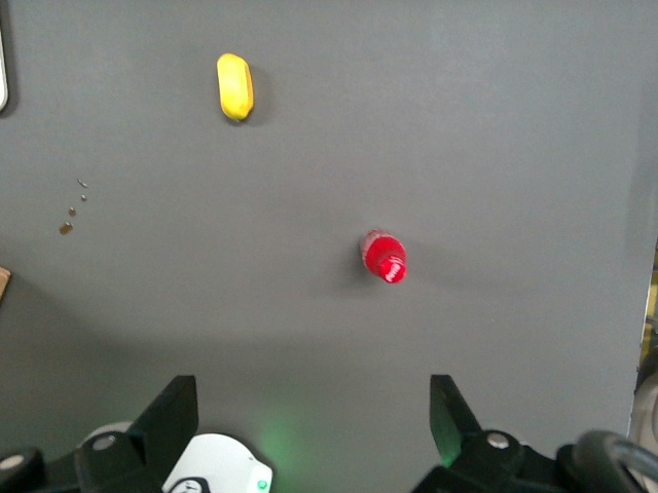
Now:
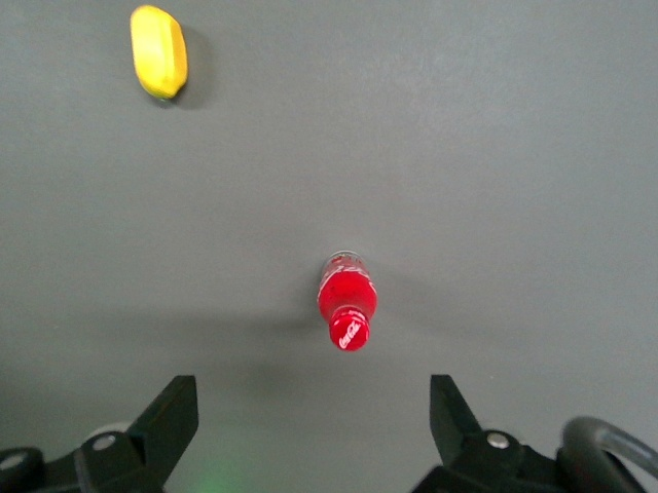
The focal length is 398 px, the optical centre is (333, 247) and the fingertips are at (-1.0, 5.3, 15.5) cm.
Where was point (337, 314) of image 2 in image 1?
[382, 260]
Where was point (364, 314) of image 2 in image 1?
[401, 259]
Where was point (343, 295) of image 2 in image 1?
[385, 249]
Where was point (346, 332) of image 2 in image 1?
[390, 270]
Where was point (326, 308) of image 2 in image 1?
[372, 259]
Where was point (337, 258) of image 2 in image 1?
[372, 231]
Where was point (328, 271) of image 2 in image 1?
[368, 238]
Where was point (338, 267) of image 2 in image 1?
[376, 235]
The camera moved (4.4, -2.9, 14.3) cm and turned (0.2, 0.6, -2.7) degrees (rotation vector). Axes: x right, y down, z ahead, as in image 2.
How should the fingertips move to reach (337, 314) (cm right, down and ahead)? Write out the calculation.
In image 1: (382, 260)
Lens distortion: small
Corrected for the turn = (382, 260) rotated by (-0.2, -0.6, 2.7) degrees = (377, 264)
Disparity in y = 264 − 314 = -50 px
Pixels from centre = 264 − 247 = 17 px
Depth = (focal length × move down − pixels from centre × move ahead) / disparity = (398 × (-2.9) − 17 × 14.3) / (-50) = (-1154.2 − 243.1) / (-50) = -1397.3 / (-50) = 27.9 cm
Right of the camera = (x − centre x) × depth / focal length = (337 − 333) × 27.9 / 398 = 0.3 cm
Down from the camera = (y − centre y) × depth / focal length = (314 − 247) × 27.9 / 398 = 4.7 cm
Offset = (right, down, depth) − fingertips = (0.3, 4.7, 27.9) − (-1.0, 5.3, 15.5) = (1.3, -0.6, 12.4) cm
Between the fingers? no
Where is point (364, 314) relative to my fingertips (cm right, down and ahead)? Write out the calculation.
In image 1: (401, 259)
Lens distortion: small
Corrected for the turn = (401, 259) rotated by (-0.2, -0.6, 2.7) degrees = (396, 263)
Disparity in y = 263 − 314 = -51 px
Pixels from centre = 263 − 247 = 16 px
Depth = (focal length × move down − pixels from centre × move ahead) / disparity = (398 × (-2.9) − 16 × 14.3) / (-51) = (-1154.2 − 228.8) / (-51) = -1383 / (-51) = 27.1 cm
Right of the camera = (x − centre x) × depth / focal length = (364 − 333) × 27.1 / 398 = 2.1 cm
Down from the camera = (y − centre y) × depth / focal length = (314 − 247) × 27.1 / 398 = 4.6 cm
Offset = (right, down, depth) − fingertips = (2.1, 4.6, 27.1) − (-1.0, 5.3, 15.5) = (3.1, -0.7, 11.6) cm
Between the fingers? no
